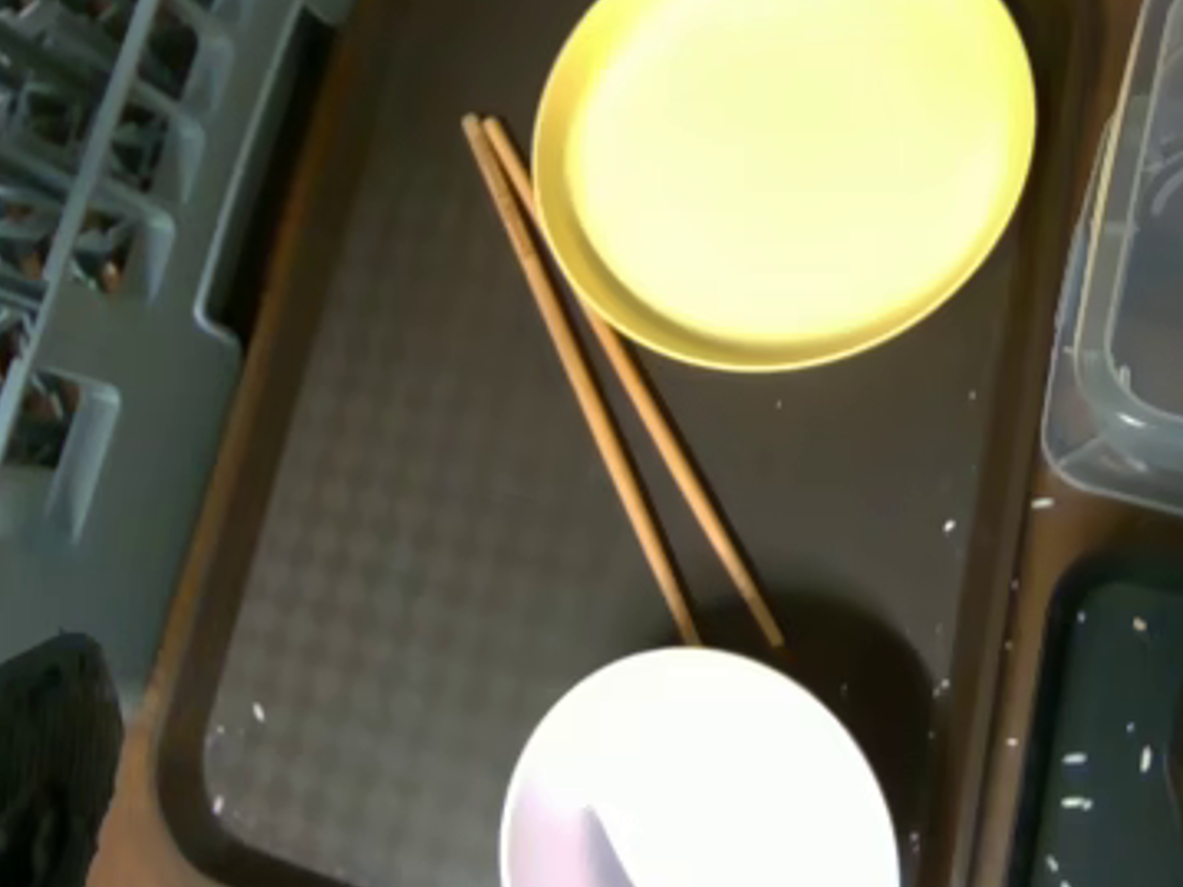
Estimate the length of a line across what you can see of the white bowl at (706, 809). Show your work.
Physical size ≈ 11.3 cm
Edges: (509, 793), (881, 793)
Size in the image = 881 − 509 = 372 px
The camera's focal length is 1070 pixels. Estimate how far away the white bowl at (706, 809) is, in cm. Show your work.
Depth = focal length × physical size ÷ size in the image = 1070 × 11.3 ÷ 372 = 32.5 cm
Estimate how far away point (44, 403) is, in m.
0.402
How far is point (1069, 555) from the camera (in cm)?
34.3
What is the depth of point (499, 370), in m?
0.422
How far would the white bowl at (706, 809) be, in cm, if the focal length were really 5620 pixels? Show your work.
Depth = focal length × physical size ÷ size in the image = 5620 × 11.3 ÷ 372 = 170.7 cm
